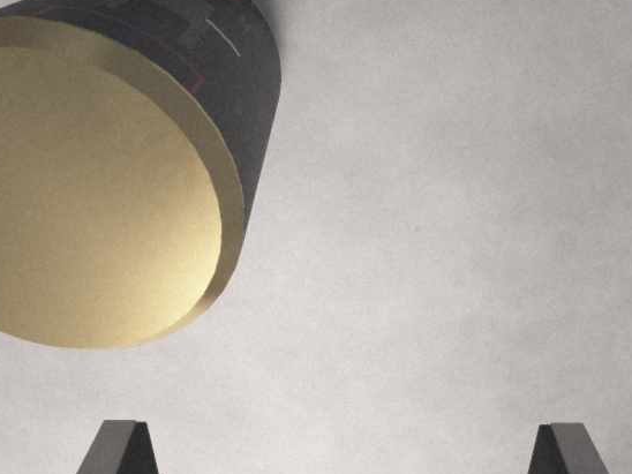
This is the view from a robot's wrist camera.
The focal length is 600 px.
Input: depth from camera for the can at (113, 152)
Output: 11.1cm
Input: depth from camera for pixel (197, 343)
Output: 27.7cm
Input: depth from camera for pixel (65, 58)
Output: 10.2cm
